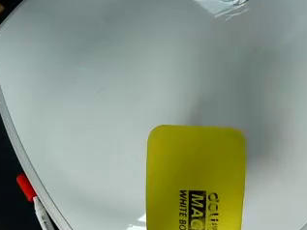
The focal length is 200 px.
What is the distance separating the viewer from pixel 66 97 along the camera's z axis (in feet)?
0.755

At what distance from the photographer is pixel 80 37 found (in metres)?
0.246

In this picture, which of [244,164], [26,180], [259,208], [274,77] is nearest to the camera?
[244,164]

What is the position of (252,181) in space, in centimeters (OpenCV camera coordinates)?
(9.5, 6.3, 17.4)

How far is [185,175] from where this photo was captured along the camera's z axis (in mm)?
86

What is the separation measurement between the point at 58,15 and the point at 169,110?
24.0cm

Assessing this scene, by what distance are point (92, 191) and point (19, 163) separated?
124mm

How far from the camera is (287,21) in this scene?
20.2 cm

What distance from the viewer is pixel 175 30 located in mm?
222

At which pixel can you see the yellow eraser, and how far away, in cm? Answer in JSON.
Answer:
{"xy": [196, 211], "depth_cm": 8.1}

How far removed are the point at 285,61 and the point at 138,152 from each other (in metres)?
0.190

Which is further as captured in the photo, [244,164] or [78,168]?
[78,168]

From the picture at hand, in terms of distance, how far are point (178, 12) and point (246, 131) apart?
0.530 feet

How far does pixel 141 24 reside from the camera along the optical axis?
23.2cm

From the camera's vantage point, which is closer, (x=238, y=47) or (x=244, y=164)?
(x=244, y=164)

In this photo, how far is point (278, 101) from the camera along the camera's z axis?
0.185 meters

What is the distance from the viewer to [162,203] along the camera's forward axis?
0.278 feet

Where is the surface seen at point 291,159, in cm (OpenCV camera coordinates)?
(14.0, 4.1, 17.0)
